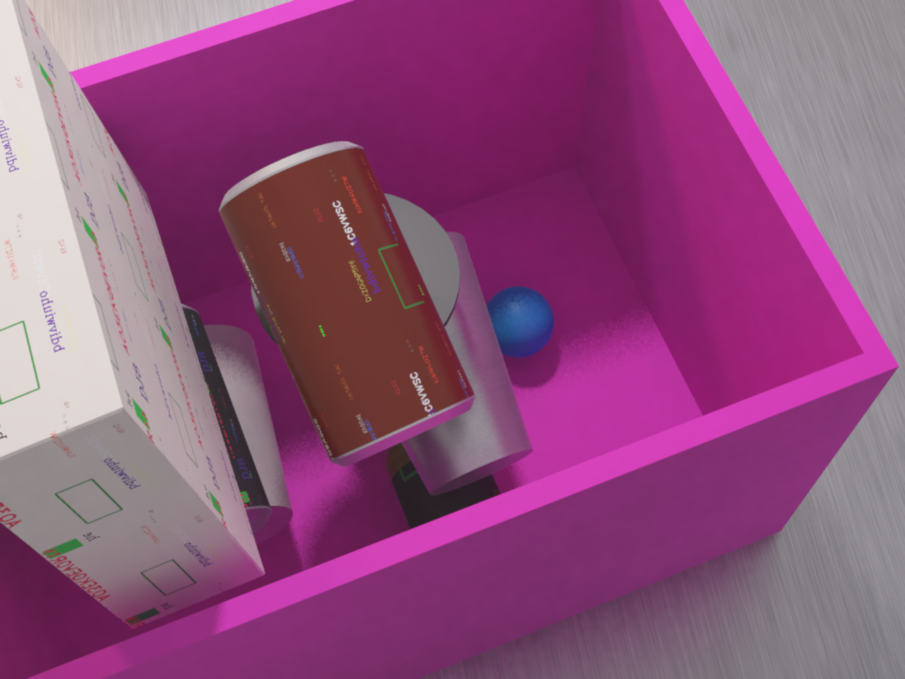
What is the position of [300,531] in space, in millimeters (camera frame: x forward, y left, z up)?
(748, 82, -103)

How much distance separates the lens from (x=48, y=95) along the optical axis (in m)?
0.51

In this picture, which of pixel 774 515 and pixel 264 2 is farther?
pixel 264 2

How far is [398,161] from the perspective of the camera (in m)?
0.76

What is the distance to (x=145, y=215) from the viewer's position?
2.063 ft

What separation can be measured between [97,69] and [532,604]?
0.32 metres

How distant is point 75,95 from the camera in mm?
573

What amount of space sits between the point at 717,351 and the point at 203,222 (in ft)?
0.91

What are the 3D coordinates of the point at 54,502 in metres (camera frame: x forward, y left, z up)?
(0.454, 0.130, -0.053)

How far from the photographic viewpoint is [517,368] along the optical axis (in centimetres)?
78.8

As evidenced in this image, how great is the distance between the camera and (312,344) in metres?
0.55

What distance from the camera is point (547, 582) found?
0.64 m

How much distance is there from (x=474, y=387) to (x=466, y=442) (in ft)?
0.09

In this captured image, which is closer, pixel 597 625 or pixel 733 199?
pixel 733 199

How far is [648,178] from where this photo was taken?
72.4 centimetres

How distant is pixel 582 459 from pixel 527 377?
0.188 feet

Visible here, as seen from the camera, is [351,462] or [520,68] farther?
[520,68]
